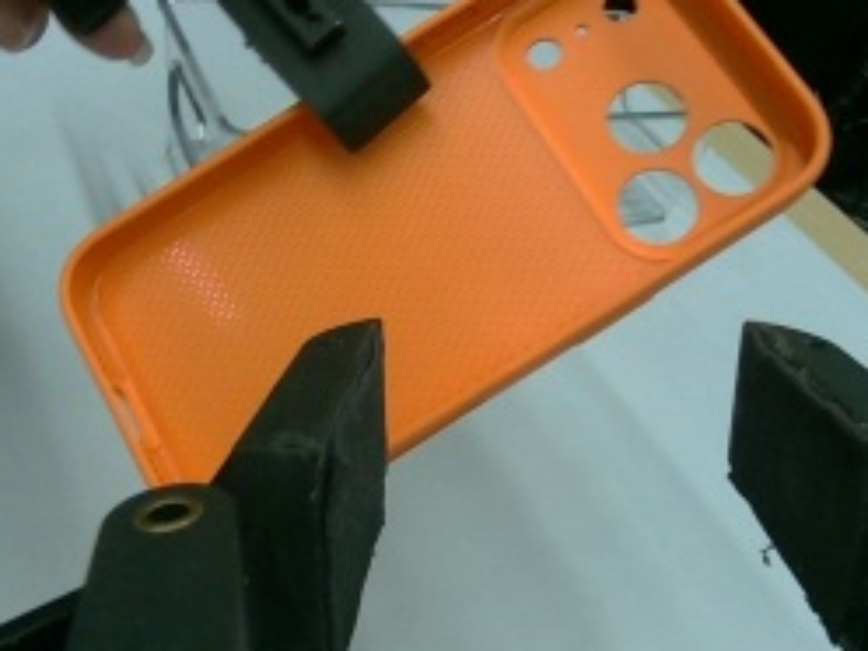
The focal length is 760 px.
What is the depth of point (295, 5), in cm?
15.1
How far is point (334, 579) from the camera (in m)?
0.07
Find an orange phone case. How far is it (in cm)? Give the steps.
Location: (463, 232)
Edges: (119, 424), (749, 25)
Size in pixels = √((749 - 119)² + (424 - 25)²) = 746 px
Actual size ≈ 15.4 cm
Depth = focal length · actual size / size in pixels = 760 · 15.4 / 746 = 15.7 cm
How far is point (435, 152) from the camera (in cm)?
16.4
